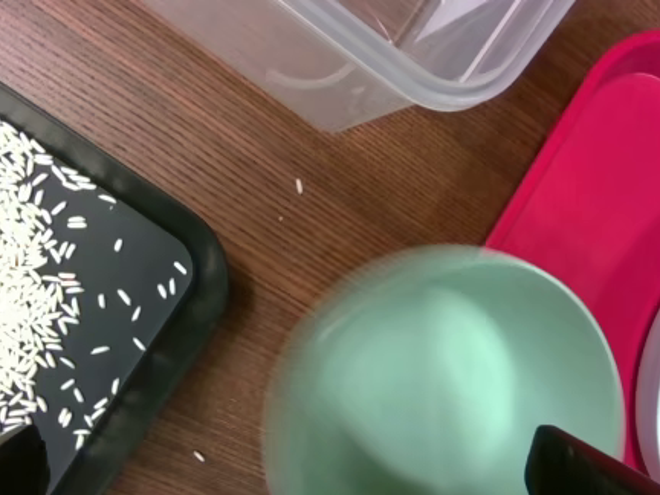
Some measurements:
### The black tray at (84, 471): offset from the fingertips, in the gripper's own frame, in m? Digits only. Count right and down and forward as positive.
-0.081, 0.082, 0.070

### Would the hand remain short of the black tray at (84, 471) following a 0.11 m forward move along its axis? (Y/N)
N.

